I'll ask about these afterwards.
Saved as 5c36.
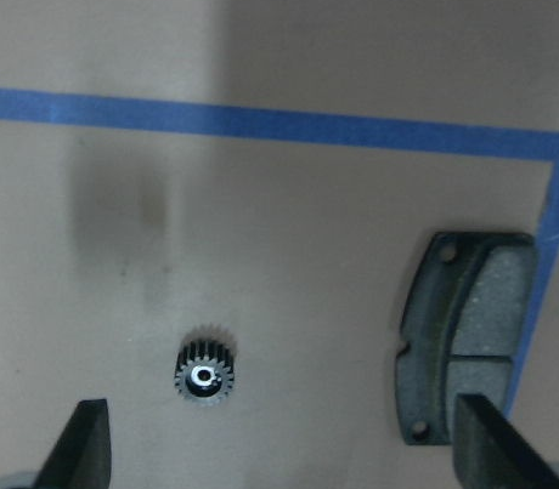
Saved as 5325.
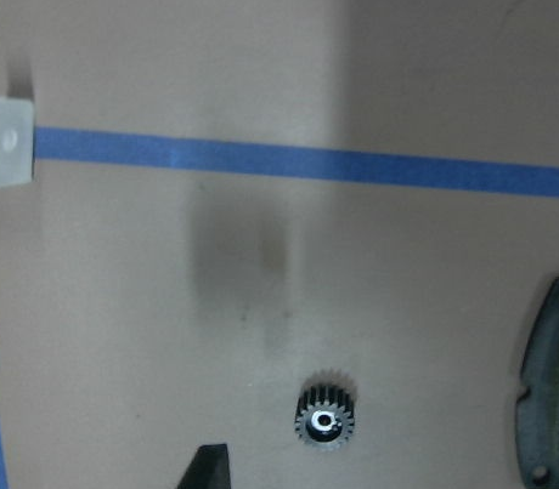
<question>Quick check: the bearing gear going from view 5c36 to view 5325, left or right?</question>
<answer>right</answer>
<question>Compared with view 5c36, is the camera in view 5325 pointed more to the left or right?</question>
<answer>left</answer>
